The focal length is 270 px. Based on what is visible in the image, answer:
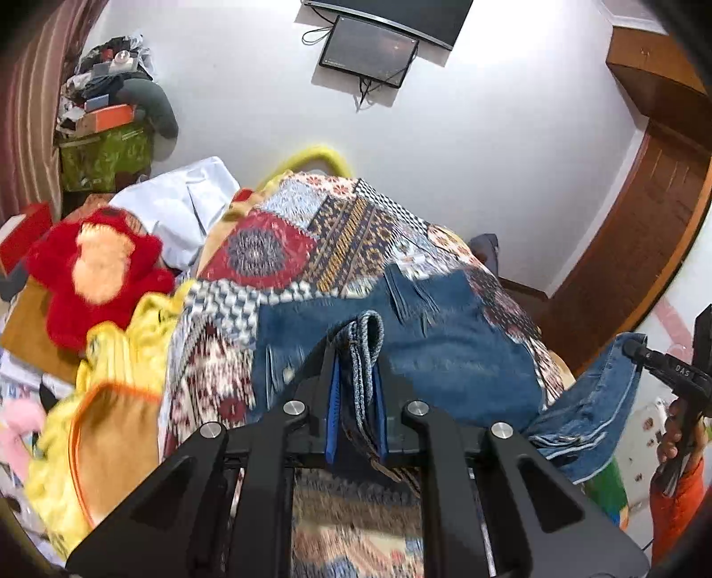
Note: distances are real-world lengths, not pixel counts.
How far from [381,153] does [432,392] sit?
4.295 feet

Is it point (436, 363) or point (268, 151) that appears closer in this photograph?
point (436, 363)

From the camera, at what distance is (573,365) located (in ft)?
4.946

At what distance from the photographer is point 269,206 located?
56.2 centimetres

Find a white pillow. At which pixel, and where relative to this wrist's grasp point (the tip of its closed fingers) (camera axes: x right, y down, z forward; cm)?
(187, 209), offset (-45.9, -24.1, 48.5)

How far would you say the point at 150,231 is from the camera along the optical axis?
451 mm

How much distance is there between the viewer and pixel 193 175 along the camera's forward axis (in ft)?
2.287

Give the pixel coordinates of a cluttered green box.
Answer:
[105, 151]

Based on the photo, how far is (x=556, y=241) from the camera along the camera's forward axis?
1741 millimetres

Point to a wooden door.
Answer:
[637,249]

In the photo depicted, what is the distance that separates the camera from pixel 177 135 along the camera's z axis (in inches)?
44.23

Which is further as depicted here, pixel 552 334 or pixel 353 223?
pixel 552 334

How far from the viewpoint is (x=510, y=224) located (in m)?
1.650

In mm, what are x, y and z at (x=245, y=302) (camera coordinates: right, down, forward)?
(-162, 23, 373)

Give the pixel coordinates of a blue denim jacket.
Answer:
[445, 351]

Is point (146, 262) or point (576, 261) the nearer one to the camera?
point (146, 262)

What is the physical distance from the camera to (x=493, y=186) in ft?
4.825

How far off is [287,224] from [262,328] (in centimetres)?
28.7

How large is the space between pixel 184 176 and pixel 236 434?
2.881 feet

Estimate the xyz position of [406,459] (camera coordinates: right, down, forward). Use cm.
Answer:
(1.3, 4.6, 6.2)

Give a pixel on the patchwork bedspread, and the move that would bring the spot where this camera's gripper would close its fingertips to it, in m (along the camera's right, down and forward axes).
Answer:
[276, 249], offset (-0.159, -0.106, 0.389)

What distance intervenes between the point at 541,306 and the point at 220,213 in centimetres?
242.5

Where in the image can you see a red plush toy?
(94, 267)
